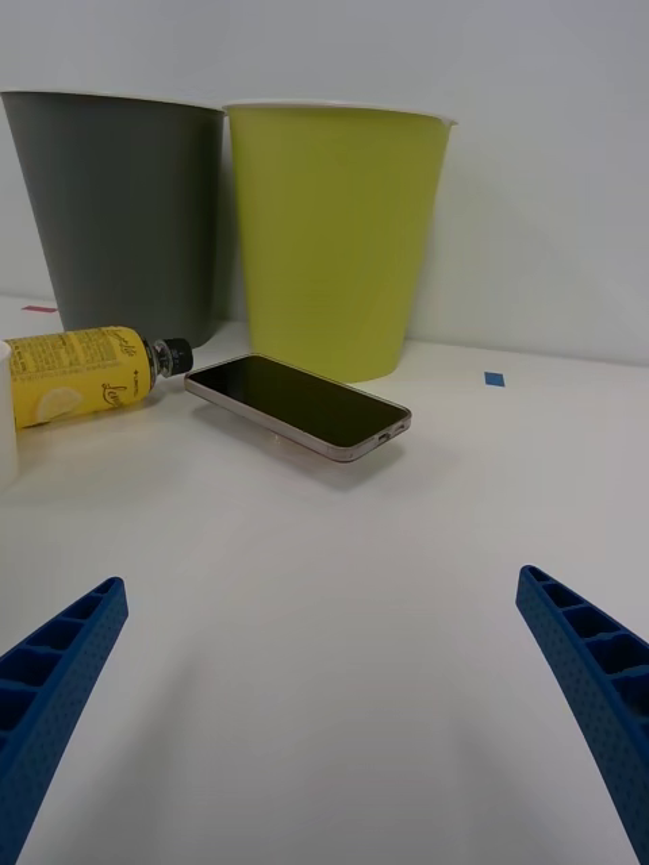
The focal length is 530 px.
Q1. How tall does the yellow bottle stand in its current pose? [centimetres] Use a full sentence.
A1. The yellow bottle stands 6.2cm high.

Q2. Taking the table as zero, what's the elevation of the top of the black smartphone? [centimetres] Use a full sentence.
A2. Measured up from the table, the highest point of the black smartphone is at 4.0cm.

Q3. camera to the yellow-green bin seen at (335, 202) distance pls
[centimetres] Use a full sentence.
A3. Seen from the camera, the yellow-green bin seen at (335, 202) lies at a depth of 43.1cm.

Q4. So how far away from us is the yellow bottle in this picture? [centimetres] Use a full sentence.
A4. From the viewpoint of this photo, the yellow bottle is 38.3cm away.

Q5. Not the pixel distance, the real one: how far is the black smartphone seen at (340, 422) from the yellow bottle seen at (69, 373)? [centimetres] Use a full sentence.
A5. Going straight from the black smartphone seen at (340, 422) to the yellow bottle seen at (69, 373) covers 20.1cm.

